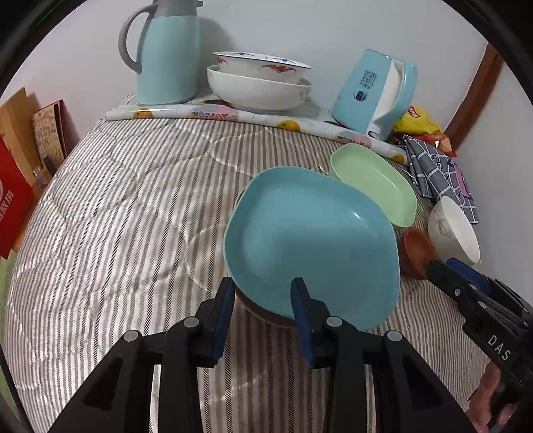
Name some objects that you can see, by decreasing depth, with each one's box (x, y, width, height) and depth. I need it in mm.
yellow snack bag: [393, 106, 50, 29]; 356 mm
green tray: [329, 144, 88, 83]; 289 mm
white bowl: [207, 65, 105, 48]; 258 mm
white bowl: [214, 51, 96, 33]; 232 mm
brown bowl: [398, 227, 41, 53]; 214 mm
blue plate: [224, 167, 176, 163]; 174 mm

